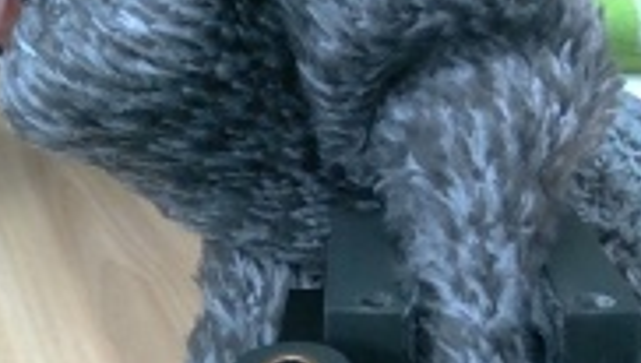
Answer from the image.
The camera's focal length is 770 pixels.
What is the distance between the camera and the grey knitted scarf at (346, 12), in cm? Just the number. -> 8.2
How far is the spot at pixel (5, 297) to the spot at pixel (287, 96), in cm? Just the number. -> 26.7
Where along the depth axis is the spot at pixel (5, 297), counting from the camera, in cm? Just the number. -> 32.3
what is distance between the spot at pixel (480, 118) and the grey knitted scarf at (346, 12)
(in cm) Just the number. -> 1.8
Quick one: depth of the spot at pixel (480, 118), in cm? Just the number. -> 8.1
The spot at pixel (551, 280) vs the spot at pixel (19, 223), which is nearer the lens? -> spot at pixel (551, 280)
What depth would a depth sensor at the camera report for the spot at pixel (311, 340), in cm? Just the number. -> 8.0
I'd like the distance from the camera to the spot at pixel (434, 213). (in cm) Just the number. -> 8.1
